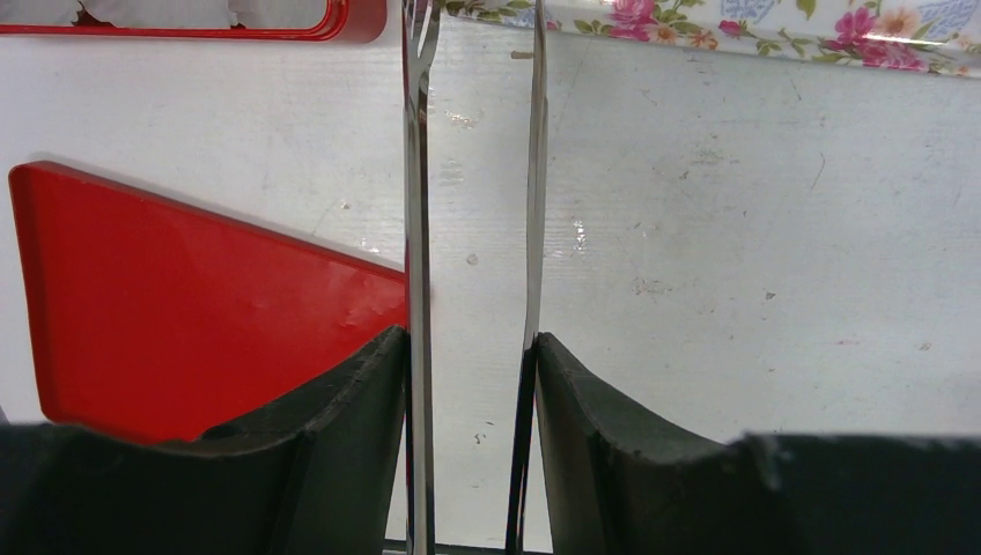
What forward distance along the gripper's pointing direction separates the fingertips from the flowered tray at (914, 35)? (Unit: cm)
~14.3cm
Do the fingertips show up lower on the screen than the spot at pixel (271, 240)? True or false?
true
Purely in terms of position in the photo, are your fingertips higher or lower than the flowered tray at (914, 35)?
lower
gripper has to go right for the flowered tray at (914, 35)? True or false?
true
